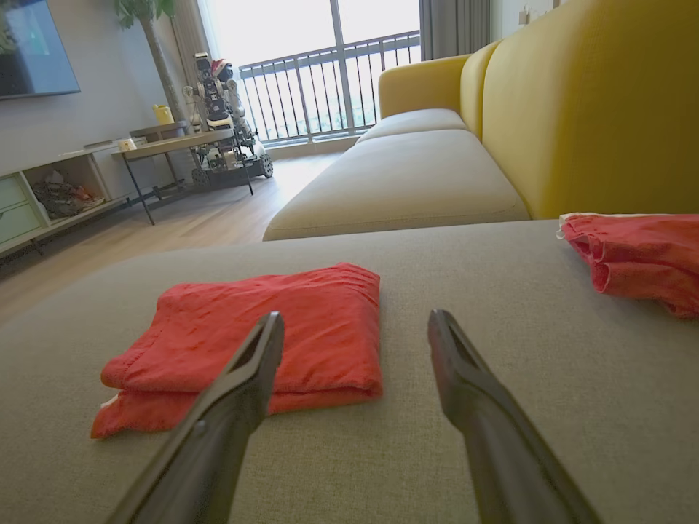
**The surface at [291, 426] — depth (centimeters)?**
23.5

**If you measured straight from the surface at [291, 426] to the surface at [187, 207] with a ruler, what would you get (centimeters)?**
272.4

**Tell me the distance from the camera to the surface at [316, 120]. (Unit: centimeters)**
404.6

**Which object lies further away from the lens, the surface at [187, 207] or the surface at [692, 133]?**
surface at [187, 207]

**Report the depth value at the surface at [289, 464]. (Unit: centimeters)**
21.4

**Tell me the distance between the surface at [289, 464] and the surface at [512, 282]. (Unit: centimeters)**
24.9

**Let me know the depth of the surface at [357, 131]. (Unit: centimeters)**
397.9

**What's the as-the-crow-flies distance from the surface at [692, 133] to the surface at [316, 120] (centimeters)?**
387.7

